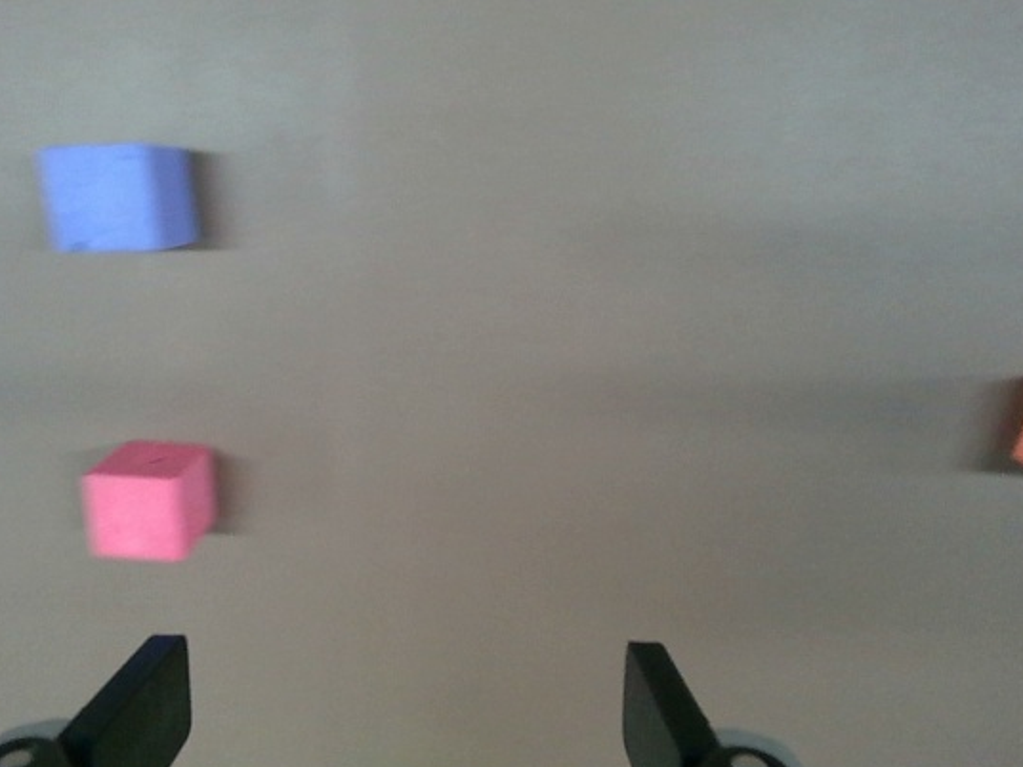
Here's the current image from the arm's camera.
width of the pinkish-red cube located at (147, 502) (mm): 92
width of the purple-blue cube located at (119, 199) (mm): 60
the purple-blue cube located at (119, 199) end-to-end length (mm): 87
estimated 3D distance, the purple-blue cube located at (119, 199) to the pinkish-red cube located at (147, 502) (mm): 190
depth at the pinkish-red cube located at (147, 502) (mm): 477
